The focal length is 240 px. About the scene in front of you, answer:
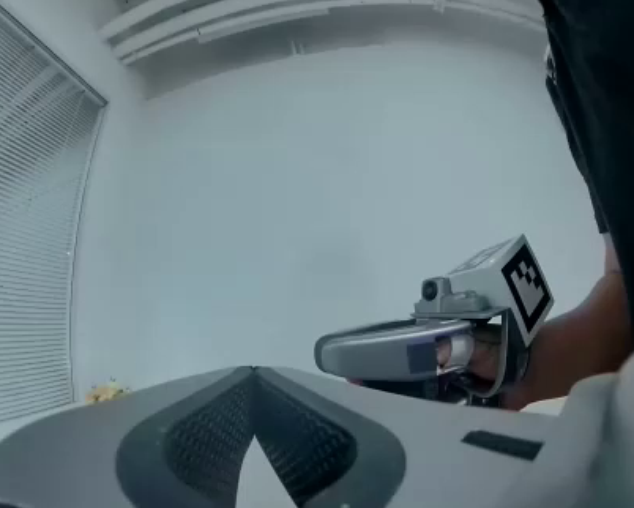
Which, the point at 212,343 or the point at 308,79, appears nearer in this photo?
the point at 212,343

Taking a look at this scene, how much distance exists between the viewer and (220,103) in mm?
1251

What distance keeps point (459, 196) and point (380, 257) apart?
547 mm

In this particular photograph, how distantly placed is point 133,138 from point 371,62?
167.1 cm

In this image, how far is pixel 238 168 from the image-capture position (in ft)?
3.852

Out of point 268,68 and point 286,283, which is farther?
point 268,68

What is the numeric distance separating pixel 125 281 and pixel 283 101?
1.400 metres

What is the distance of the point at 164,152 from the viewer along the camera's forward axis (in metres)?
1.187

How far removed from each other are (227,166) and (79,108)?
0.930m

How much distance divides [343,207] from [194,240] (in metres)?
0.765

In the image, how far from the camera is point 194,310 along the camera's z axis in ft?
3.452

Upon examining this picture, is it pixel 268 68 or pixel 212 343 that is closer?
pixel 212 343

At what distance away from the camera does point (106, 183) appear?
39.11 inches

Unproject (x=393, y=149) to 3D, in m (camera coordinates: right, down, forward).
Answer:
(0.418, -0.544, 1.210)

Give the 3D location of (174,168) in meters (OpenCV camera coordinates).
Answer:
(-0.812, -0.512, 1.168)

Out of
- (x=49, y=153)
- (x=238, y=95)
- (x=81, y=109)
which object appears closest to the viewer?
(x=49, y=153)

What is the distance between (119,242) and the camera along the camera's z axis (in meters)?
1.078

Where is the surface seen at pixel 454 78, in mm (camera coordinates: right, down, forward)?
(971, -1131, 1320)

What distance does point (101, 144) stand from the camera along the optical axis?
36.49 inches

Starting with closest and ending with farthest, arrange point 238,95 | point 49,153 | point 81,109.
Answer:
point 49,153 → point 81,109 → point 238,95

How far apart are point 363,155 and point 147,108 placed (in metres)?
1.525

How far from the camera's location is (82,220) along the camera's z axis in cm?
82.0

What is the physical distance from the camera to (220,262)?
1092mm
